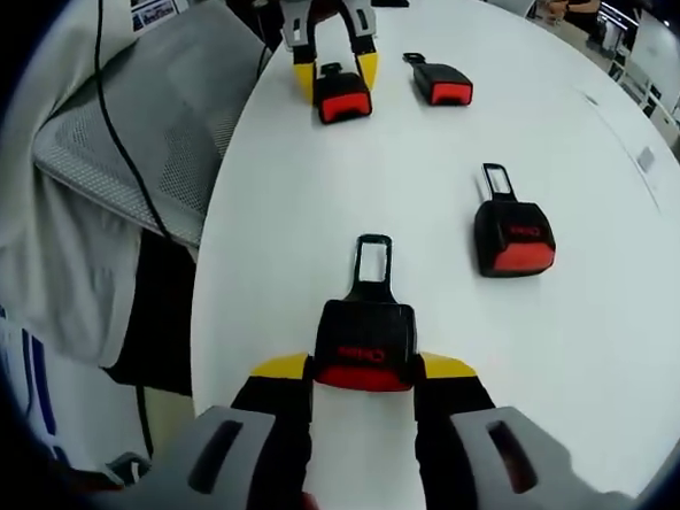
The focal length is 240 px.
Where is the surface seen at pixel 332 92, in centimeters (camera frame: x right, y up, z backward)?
(-0.9, 15.1, -19.1)

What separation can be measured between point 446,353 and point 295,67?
0.287 meters

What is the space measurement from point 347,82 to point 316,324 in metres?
0.223

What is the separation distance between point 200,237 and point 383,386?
0.627ft

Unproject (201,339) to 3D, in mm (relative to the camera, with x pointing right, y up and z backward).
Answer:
(-101, -61, -149)

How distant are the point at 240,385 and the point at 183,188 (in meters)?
0.188

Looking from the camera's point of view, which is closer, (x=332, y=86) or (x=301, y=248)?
(x=301, y=248)

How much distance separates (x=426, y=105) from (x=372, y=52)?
0.084m

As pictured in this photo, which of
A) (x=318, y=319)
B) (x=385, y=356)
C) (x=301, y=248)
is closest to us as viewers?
(x=385, y=356)

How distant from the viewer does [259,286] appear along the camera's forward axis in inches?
6.26

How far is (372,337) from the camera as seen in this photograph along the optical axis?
116 millimetres

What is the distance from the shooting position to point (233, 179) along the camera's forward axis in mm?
207

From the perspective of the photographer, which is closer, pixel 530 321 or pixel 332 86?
pixel 530 321

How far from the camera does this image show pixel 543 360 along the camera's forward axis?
107 millimetres

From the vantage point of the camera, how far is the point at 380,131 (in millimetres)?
205

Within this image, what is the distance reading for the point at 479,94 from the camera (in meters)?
0.221

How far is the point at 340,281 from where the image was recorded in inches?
6.00

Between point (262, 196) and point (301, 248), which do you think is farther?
point (262, 196)

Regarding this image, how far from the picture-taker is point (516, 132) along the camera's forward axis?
0.618ft

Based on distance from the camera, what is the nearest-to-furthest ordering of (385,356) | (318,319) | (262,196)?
(385,356), (318,319), (262,196)

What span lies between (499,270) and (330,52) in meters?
0.420

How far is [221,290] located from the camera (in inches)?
6.39

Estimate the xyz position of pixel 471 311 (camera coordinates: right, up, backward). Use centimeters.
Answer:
(8.0, -3.5, -13.1)
